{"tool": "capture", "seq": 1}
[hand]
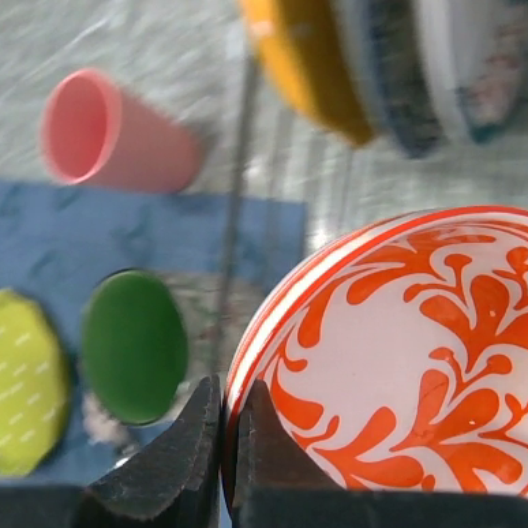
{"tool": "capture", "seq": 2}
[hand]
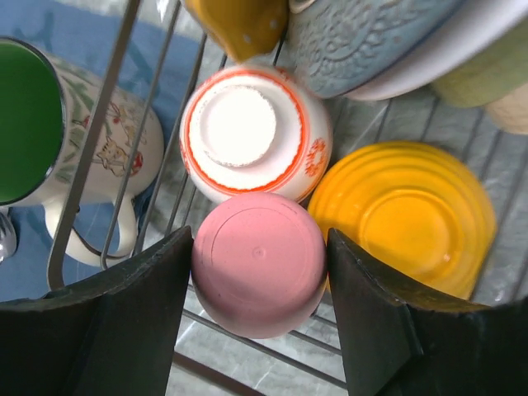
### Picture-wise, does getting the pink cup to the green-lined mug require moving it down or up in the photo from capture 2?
Up

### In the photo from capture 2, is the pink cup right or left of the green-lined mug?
Right

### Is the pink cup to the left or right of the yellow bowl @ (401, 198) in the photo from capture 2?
Left

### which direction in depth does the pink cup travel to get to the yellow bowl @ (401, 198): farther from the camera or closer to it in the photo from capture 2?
Farther

